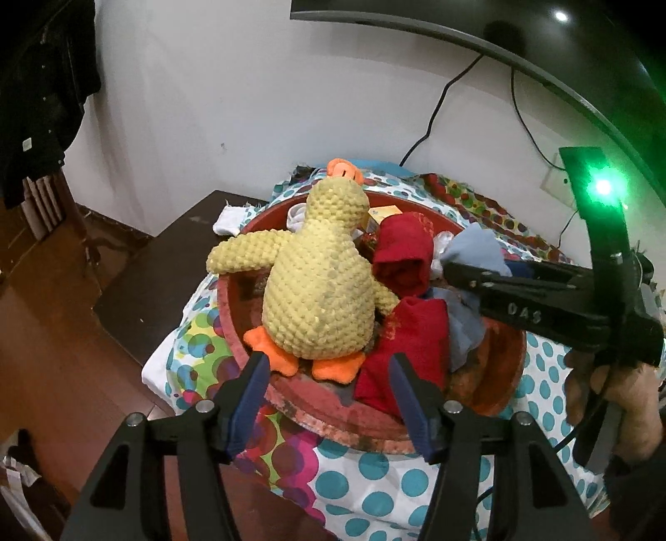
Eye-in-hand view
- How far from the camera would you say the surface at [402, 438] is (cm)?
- approx. 17.0 cm
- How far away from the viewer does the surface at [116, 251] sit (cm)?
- approx. 98.7 cm
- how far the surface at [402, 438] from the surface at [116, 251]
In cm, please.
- approx. 145.8 cm
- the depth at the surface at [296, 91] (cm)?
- approx. 40.5 cm
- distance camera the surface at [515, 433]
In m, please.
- approx. 0.054 m
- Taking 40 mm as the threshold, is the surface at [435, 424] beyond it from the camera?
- yes
